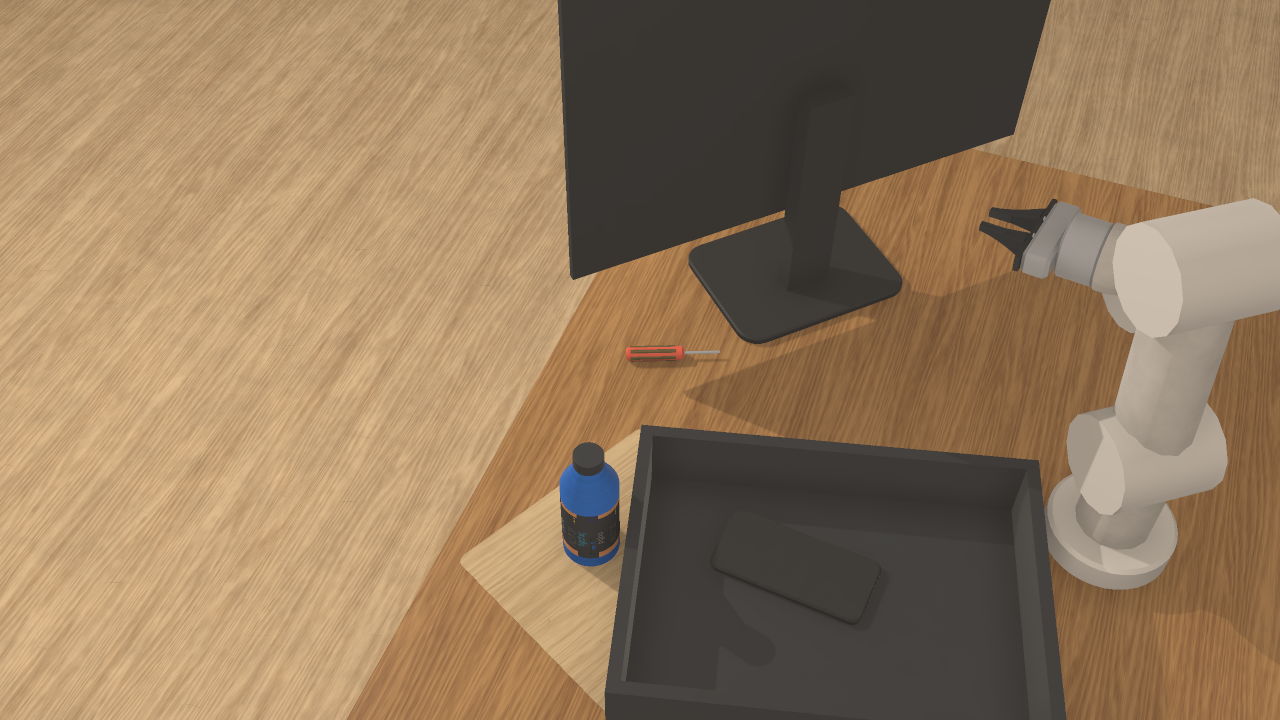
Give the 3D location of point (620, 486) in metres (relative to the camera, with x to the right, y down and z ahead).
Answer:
(-0.020, 0.133, 1.416)

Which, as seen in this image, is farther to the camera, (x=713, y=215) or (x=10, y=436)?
(x=10, y=436)

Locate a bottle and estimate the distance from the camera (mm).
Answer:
(590, 507), 1274 mm

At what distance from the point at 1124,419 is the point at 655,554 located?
467 mm

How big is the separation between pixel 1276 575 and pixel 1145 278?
429 mm

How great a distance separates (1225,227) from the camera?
108.7cm

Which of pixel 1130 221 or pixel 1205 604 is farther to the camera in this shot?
pixel 1130 221

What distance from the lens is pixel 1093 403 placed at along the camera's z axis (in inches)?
58.88

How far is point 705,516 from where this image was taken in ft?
4.555

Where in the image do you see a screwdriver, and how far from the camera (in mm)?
[660,353], 1520 mm

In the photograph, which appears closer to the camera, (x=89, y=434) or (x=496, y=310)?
(x=89, y=434)

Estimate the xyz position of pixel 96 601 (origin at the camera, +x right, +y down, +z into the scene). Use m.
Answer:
(-0.896, 0.398, 2.223)

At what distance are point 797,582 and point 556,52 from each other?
2.142 meters

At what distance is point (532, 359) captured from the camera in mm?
2577

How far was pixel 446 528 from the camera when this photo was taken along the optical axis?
2322 millimetres

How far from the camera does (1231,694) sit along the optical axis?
1.265 m

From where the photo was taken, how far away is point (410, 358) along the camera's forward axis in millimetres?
2576

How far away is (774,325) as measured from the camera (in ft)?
5.104

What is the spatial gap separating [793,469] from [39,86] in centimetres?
243.6
